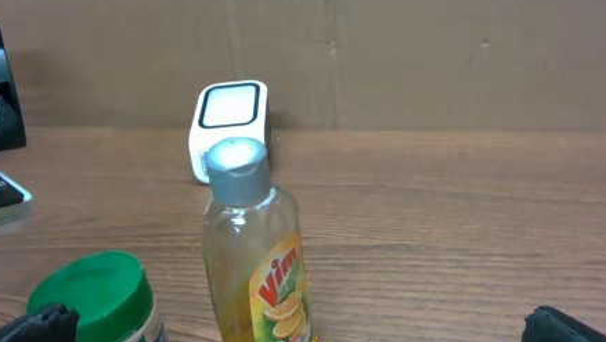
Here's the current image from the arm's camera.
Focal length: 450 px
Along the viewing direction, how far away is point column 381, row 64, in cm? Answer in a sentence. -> From the lens, point column 381, row 64 is about 58.5 cm away.
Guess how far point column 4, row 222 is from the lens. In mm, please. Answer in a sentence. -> Point column 4, row 222 has a depth from the camera of 285 mm.
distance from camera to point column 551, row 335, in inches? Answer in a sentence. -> Relative to the camera, point column 551, row 335 sits at a depth of 3.4 in.
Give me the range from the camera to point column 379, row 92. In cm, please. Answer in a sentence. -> From the lens, point column 379, row 92 is about 60.3 cm away.
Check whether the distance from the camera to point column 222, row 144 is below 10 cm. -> No.
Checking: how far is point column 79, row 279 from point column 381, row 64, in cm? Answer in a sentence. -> A straight line from point column 79, row 279 to point column 381, row 64 would be 44.6 cm long.
